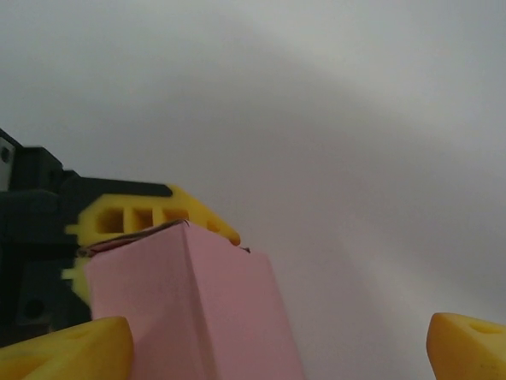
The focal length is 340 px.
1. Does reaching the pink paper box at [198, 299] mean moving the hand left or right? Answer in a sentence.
Pretty sure it's left.
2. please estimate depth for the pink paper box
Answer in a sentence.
Its depth is about 92 millimeters.
